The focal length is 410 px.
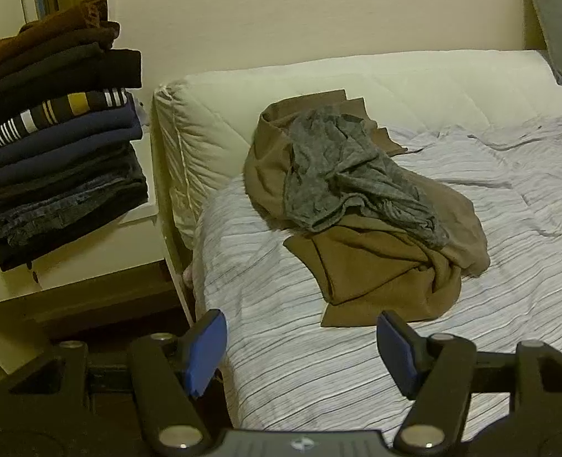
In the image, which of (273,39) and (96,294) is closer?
(273,39)

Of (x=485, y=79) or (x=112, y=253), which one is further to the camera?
(x=485, y=79)

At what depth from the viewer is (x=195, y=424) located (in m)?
0.07

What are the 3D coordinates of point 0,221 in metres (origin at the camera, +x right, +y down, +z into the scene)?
(-0.540, -0.013, 0.660)

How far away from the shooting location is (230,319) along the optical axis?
0.67m

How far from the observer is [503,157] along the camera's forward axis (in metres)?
0.93

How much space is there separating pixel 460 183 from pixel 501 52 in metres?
0.66

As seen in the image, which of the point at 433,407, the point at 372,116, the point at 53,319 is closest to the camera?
the point at 433,407

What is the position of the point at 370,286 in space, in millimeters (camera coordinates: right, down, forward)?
(138, 90, 626)

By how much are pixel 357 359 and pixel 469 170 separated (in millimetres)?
499

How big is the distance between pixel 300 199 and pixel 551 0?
46.75 inches

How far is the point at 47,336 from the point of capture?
1.22m

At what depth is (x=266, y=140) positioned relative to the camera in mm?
847

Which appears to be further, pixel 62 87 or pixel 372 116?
pixel 372 116

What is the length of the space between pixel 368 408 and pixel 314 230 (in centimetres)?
29.5

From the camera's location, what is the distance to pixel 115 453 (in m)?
0.06

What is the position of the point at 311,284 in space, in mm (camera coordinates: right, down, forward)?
(48, 90, 655)

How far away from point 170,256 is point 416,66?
0.78m

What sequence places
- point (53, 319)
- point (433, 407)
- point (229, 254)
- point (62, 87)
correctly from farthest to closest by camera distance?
point (53, 319) → point (229, 254) → point (62, 87) → point (433, 407)

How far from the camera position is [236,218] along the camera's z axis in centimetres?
82.2

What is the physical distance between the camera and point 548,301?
631mm

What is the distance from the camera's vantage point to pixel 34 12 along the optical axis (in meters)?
2.02

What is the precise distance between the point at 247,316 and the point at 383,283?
222 mm
